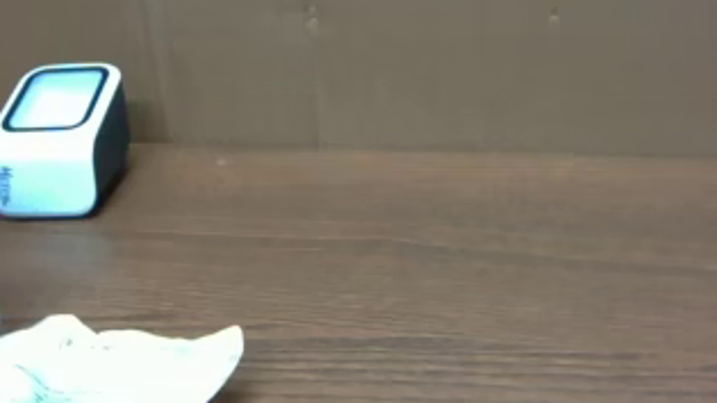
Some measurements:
Camera distance of point [390, 174], in cm?
Answer: 59.7
Looking at this photo, is point [424, 231] farther from the camera than point [415, 335]? Write 1 for yes and 0 for no.
Answer: 1
How much further from the camera does point [683, 281] appear to be than point [39, 351], in cm?
Answer: 8.4
Please report the distance between the lens and point [42, 340]. Use cm.
Answer: 37.0
Give me the depth of point [654, 48]. Use cm.
Answer: 56.4
